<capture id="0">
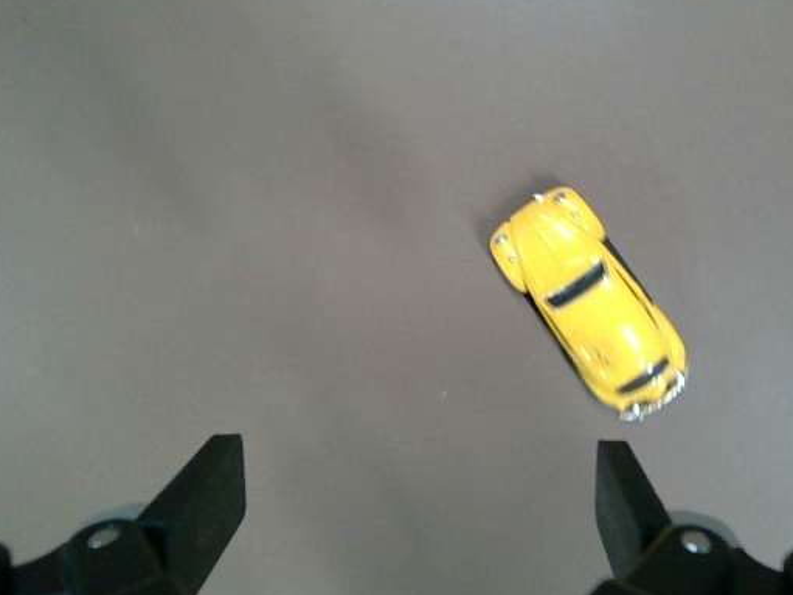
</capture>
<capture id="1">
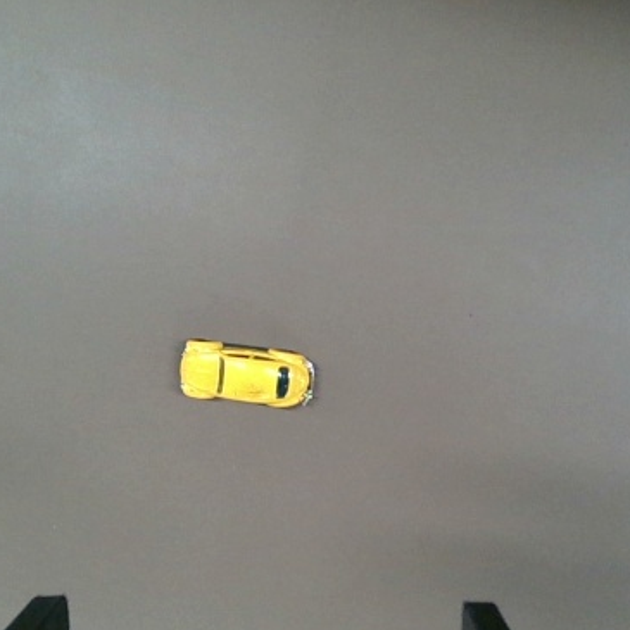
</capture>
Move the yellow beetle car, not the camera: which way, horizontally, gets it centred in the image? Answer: right
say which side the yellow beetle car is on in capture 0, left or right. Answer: right
